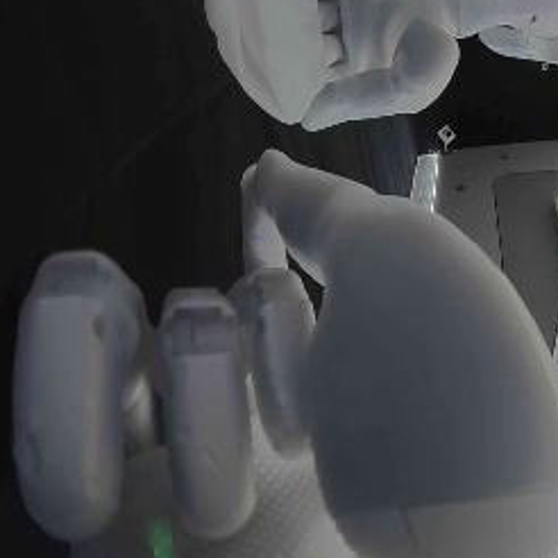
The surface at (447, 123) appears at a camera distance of 255 cm.
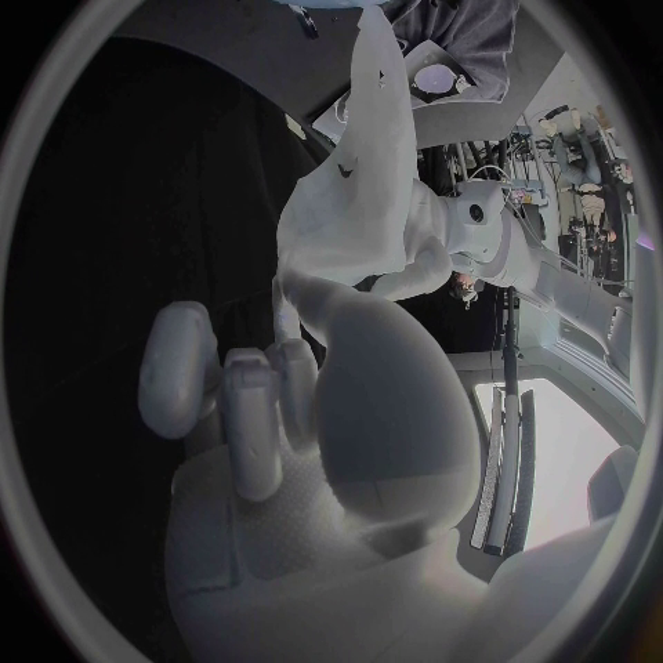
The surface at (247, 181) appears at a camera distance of 55 cm.
